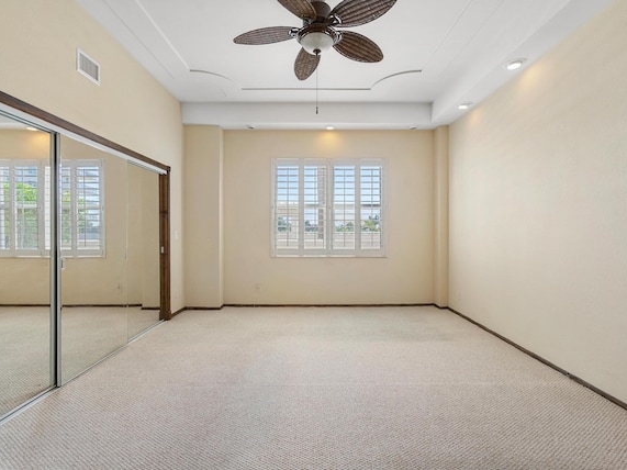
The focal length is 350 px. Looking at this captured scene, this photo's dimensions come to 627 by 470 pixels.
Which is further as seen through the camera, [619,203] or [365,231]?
[365,231]

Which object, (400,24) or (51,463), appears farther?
(400,24)

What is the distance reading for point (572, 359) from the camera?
9.77 feet

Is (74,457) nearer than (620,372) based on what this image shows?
Yes

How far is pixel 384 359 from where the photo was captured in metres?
3.43

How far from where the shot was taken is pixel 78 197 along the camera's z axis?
9.95 ft

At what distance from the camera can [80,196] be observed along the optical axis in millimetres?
3061

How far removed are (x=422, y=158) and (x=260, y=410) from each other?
15.3 ft

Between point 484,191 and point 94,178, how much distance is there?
444 centimetres

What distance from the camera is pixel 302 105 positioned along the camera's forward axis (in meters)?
5.26

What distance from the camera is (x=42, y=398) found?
103 inches

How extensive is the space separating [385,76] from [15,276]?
168 inches

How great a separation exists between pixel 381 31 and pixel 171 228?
363 cm

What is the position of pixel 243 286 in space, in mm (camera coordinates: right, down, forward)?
(-1164, 845, 5733)

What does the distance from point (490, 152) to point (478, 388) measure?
114 inches

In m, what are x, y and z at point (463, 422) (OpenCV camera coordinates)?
(1.00, 1.24, 2.30)

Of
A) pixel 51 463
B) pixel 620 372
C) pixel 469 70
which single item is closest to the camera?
pixel 51 463

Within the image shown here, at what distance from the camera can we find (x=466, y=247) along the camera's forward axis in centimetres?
502

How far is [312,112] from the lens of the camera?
5257 millimetres

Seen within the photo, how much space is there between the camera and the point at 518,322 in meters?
3.75

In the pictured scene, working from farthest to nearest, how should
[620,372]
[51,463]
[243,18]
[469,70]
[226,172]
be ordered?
[226,172]
[469,70]
[243,18]
[620,372]
[51,463]

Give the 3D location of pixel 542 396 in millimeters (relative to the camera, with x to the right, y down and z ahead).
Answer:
(1761, 1242, 2657)

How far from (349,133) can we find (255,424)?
464 centimetres
